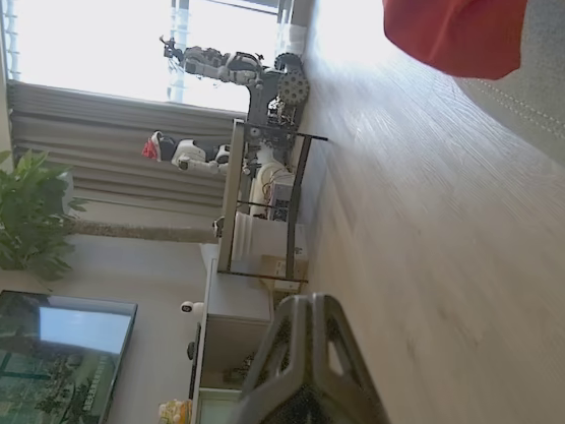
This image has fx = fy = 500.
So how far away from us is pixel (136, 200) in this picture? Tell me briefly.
Approximately 4.00 metres.
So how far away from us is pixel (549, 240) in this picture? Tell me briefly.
Approximately 0.73 metres.
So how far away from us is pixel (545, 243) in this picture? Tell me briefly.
Approximately 0.74 metres.
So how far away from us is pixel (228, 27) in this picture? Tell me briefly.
Approximately 3.79 metres.
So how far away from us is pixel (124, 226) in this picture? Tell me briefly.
Approximately 3.19 metres.
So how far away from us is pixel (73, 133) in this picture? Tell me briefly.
Approximately 3.85 metres.
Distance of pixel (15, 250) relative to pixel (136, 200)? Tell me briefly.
Roughly 1.09 metres.
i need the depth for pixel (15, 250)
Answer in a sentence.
That's 3.05 metres.
